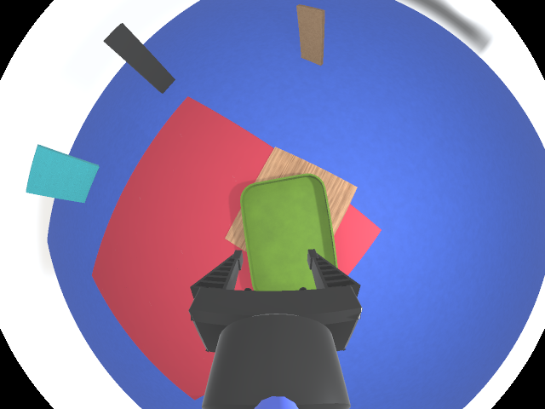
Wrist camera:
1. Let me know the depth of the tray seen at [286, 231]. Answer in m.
0.423 m
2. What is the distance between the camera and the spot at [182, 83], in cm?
162.9 cm
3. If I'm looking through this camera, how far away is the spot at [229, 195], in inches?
18.2 in
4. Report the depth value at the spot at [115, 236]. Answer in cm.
52.9 cm
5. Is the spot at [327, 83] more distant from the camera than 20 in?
yes
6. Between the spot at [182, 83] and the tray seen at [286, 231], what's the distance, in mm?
2140 mm
